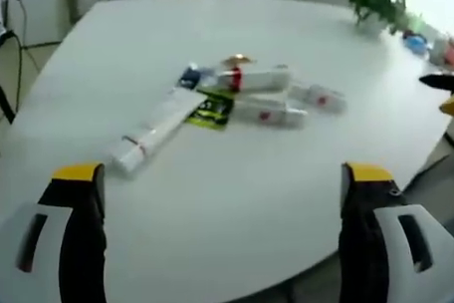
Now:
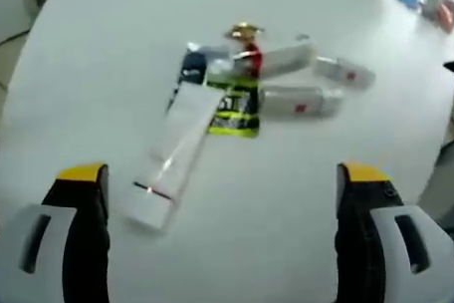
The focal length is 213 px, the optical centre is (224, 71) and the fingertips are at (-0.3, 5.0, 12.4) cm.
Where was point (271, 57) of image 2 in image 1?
[249, 78]
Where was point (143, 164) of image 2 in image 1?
[132, 129]
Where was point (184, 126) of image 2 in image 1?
[169, 111]
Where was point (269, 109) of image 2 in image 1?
[237, 113]
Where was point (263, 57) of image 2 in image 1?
[242, 76]
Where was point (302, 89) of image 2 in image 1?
[268, 102]
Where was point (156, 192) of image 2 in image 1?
[137, 144]
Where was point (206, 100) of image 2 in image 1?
[191, 98]
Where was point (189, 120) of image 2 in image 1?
[174, 108]
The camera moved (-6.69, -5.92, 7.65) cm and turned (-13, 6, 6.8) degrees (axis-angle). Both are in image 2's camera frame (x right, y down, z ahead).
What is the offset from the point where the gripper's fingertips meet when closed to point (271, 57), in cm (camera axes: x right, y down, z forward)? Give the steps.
Match in image 1: (249, 78)
Lens distortion: small
Corrected for the turn = (249, 78) rotated by (13, -6, -6.8) degrees = (225, 28)
Disparity in x = 225 - 271 = -46 px
Pixels from centre = 225 - 224 = 1 px
Depth = (focal length × move right - pixels from centre × move ahead) / disparity = (213 × (-6.69) - 1 × 7.65) / (-46) = (-1424.97 - 7.65) / (-46) = -1432.62 / (-46) = 31.1 cm
Right of the camera = (x - centre x) × depth / focal length = (271 - 224) × 31.1 / 213 = 6.9 cm
Down from the camera = (y - centre y) × depth / focal length = (57 - 71) × 31.1 / 213 = -2.0 cm
From the fingertips = (right, down, depth) - fingertips = (6.9, -2.0, 31.1) - (-0.3, 5.0, 12.4) = (7.2, -7.0, 18.7) cm
Would closing now pinch that exact spot? no
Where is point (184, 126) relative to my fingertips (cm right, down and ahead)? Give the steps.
Match in image 1: (169, 111)
Lens distortion: small
Corrected for the turn = (169, 111) rotated by (13, -6, -6.8) degrees = (148, 70)
Disparity in y = 70 - 126 = -56 px
Pixels from centre = 70 - 71 = -1 px
Depth = (focal length × move down - pixels from centre × move ahead) / disparity = (213 × (-5.92) - (-1) × 7.65) / (-56) = (-1260.96 - (-7.65)) / (-56) = -1253.31 / (-56) = 22.4 cm
Right of the camera ≈ -4.4 cm
Down from the camera ≈ 6.0 cm
From the fingertips = (right, down, depth) - fingertips = (-4.4, 6.0, 22.4) - (-0.3, 5.0, 12.4) = (-4.1, 1.0, 10.0) cm
Would closing now pinch that exact spot? no
